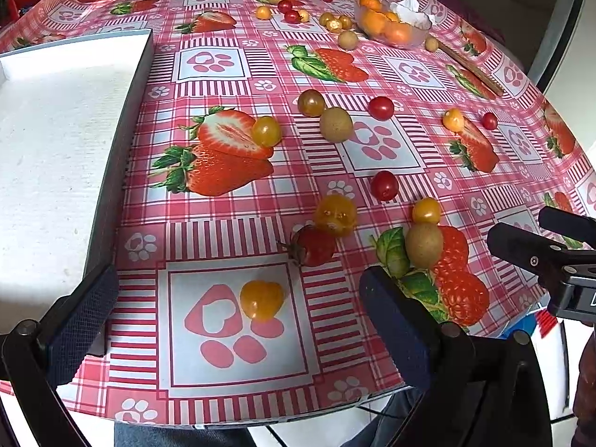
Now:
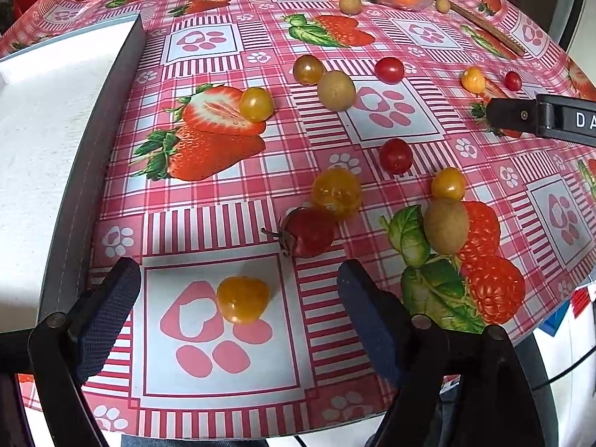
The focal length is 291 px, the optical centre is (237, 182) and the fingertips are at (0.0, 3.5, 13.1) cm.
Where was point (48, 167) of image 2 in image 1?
[61, 171]
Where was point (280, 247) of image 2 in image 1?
[289, 257]
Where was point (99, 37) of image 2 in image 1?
[111, 47]
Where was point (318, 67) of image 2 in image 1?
[320, 101]
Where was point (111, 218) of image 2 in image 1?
[133, 225]
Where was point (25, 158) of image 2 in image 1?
[34, 160]
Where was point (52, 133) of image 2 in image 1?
[63, 138]
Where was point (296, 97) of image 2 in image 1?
[299, 127]
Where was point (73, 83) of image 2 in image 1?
[79, 89]
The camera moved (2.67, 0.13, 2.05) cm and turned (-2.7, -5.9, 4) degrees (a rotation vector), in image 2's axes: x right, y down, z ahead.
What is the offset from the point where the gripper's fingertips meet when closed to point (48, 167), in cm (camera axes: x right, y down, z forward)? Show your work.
In image 1: (61, 171)
Lens distortion: too large to triangulate
Depth by eye ≈ 17.2 cm
Right of the camera ≈ -13.2 cm
Down from the camera ≈ -1.1 cm
From the fingertips = (right, down, depth) − fingertips = (-13.2, -1.1, 17.2) − (0.0, 3.5, 13.1) = (-13.2, -4.6, 4.1) cm
If I closed now, would that point be between the fingertips? no
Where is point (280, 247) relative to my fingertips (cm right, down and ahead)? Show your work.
In image 1: (289, 257)
Lens distortion: small
Corrected for the turn = (289, 257) rotated by (2.7, 5.9, -4) degrees = (325, 239)
Shift in x = 325 − 280 = 45 px
Pixels from centre = 325 − 237 = 88 px
Depth = (focal length × move right − pixels from centre × move ahead) ÷ shift = (291 × 2.67 − 88 × 2.05) ÷ 45 = (776.97 − 180.4) ÷ 45 = 596.57 ÷ 45 = 13.3 cm
Right of the camera = (x − centre x) × depth ÷ focal length = (280 − 237) × 13.3 ÷ 291 = 2.0 cm
Down from the camera = (y − centre y) × depth ÷ focal length = (247 − 182) × 13.3 ÷ 291 = 3.0 cm
From the fingertips = (right, down, depth) − fingertips = (2.0, 3.0, 13.3) − (0.0, 3.5, 13.1) = (2.0, -0.5, 0.2) cm
If I closed now, would that point be between the fingertips? maybe
